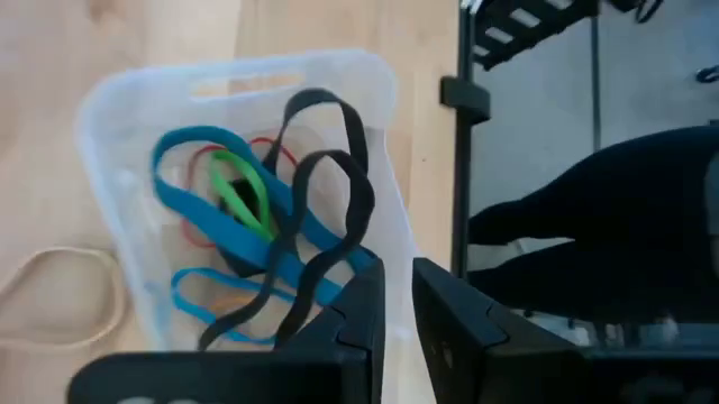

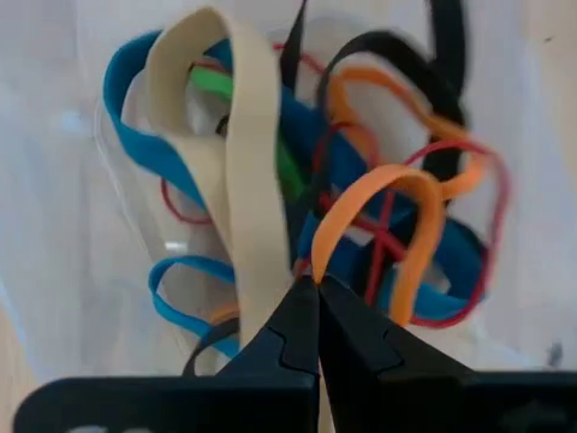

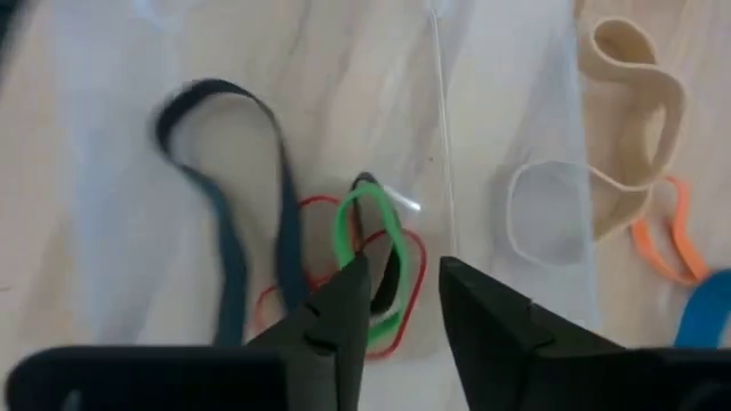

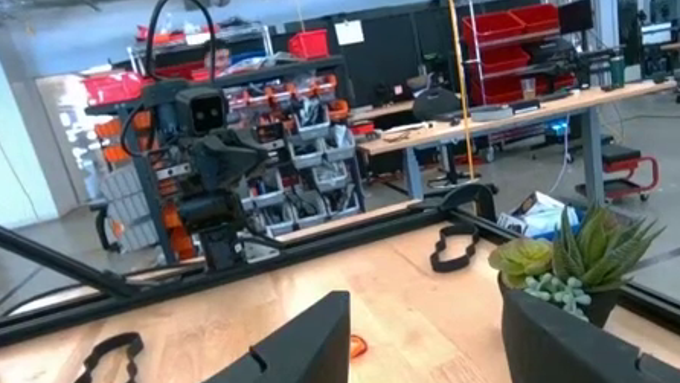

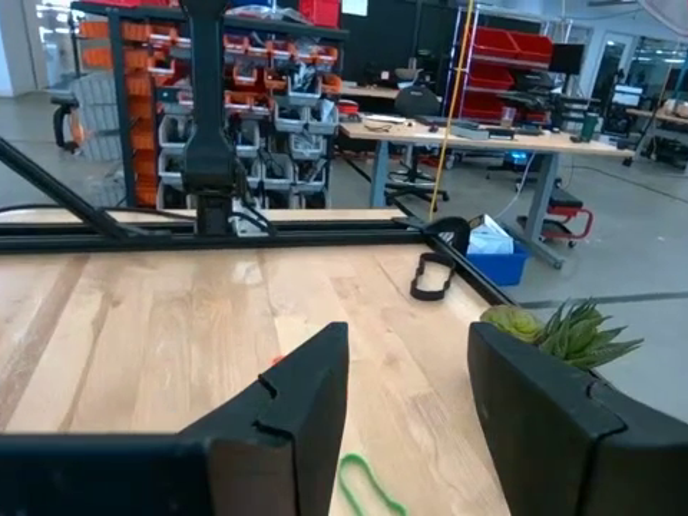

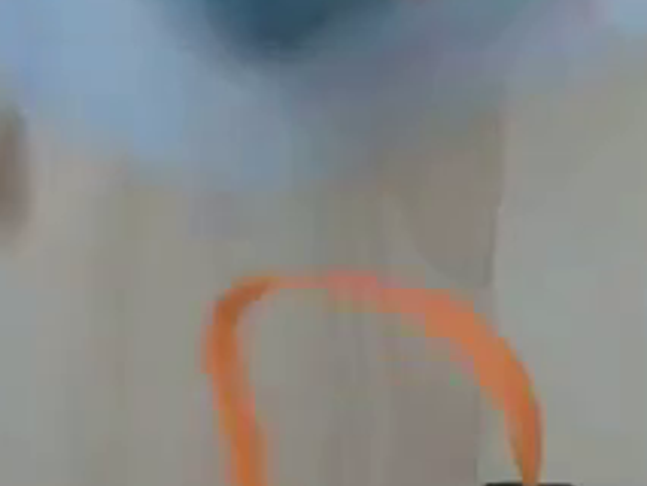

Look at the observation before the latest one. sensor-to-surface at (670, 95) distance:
501.0 centimeters
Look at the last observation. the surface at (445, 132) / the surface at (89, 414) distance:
8.2 centimeters
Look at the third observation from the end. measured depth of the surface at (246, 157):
56.8 centimeters
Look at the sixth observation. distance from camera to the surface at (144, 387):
18.1 centimeters
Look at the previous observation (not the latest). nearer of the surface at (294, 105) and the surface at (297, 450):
the surface at (297, 450)
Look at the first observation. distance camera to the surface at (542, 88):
170.4 centimeters
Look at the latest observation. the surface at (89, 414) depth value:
18.2 centimeters
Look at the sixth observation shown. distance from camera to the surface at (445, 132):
17.6 centimeters
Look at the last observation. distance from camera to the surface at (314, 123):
18.5 centimeters
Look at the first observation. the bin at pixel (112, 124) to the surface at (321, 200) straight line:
13.0 centimeters
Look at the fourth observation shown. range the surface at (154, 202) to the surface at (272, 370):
262.3 centimeters
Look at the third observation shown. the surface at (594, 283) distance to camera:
17.1 centimeters
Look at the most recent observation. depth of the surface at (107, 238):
19.2 centimeters
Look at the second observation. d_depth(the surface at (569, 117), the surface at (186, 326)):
4.0 centimeters
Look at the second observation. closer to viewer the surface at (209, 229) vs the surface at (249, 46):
the surface at (249, 46)
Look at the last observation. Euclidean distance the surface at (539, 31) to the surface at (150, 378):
9.3 centimeters
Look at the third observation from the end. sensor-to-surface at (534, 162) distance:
408.9 centimeters
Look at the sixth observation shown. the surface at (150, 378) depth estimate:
18.1 centimeters
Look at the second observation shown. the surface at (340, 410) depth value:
8.0 centimeters
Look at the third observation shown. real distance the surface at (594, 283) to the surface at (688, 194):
6.3 centimeters
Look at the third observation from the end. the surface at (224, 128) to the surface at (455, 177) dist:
312.6 centimeters
